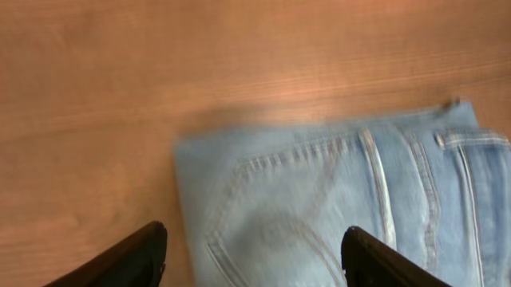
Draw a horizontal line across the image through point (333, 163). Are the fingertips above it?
no
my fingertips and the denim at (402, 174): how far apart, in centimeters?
22.6
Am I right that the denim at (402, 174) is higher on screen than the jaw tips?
yes
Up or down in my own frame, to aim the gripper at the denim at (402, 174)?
down
